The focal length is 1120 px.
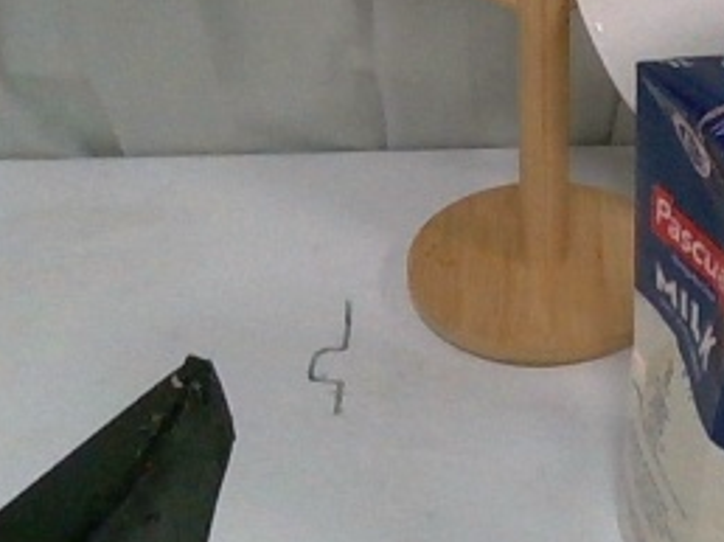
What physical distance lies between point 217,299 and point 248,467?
10.8 cm

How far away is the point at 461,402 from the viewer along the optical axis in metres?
0.463

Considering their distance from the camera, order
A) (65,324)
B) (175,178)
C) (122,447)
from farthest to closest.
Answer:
(175,178), (65,324), (122,447)

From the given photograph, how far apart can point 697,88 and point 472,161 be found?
34.2cm

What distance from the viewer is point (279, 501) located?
0.434m

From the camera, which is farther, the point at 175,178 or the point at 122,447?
the point at 175,178

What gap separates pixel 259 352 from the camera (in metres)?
0.501

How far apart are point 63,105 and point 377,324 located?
0.743ft

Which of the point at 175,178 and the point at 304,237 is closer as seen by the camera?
the point at 304,237

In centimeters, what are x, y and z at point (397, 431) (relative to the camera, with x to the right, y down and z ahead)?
(1.5, 6.2, 45.4)

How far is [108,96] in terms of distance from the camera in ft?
1.974

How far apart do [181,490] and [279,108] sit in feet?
1.677

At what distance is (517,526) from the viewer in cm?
41.1

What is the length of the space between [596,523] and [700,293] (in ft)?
0.467

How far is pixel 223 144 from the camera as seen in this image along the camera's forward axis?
0.624m

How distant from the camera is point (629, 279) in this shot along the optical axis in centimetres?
49.2

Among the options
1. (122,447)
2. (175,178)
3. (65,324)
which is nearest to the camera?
(122,447)

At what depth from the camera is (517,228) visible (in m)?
0.525

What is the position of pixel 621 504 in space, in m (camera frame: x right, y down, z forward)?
(0.095, 0.085, 0.412)

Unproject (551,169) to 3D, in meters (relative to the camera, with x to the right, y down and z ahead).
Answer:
(0.080, -0.043, 0.469)

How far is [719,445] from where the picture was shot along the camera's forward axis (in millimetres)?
280

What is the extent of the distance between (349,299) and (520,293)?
81mm
